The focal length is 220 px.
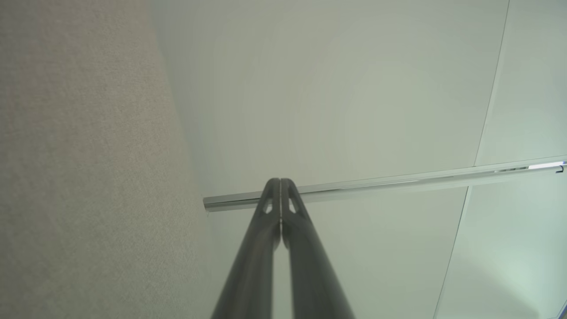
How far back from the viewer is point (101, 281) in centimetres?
16.5

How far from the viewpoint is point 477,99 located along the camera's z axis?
64.2 centimetres

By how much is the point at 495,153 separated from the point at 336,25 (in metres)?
0.67

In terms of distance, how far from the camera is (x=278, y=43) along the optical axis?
1.968ft

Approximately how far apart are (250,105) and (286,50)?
0.19 metres

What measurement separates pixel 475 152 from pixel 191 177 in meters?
0.86

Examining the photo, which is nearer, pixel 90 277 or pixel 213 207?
pixel 90 277

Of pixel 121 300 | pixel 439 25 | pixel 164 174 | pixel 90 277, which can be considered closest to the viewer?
pixel 90 277

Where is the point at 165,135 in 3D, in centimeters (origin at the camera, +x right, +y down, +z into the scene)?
(-16.2, -2.7, 29.7)

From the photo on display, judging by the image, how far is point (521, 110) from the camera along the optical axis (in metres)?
0.65

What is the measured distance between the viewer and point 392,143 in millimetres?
703

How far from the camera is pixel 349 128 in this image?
686 millimetres

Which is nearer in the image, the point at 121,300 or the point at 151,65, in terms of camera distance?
the point at 121,300

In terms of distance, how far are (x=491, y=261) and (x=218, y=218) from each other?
1.15 metres

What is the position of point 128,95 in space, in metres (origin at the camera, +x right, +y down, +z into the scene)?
(-0.166, -0.064, 0.228)

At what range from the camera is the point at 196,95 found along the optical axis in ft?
2.15

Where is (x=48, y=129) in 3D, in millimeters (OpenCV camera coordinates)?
(-159, -18, 140)

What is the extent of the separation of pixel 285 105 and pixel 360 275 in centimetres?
76.8

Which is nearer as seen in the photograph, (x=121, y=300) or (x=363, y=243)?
(x=121, y=300)

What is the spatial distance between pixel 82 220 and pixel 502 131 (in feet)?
3.29

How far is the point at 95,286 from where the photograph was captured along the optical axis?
0.16 meters

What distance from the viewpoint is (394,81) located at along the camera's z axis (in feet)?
2.07

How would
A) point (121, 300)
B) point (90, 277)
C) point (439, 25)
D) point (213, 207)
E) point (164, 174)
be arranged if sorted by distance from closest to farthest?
point (90, 277) < point (121, 300) < point (164, 174) < point (439, 25) < point (213, 207)
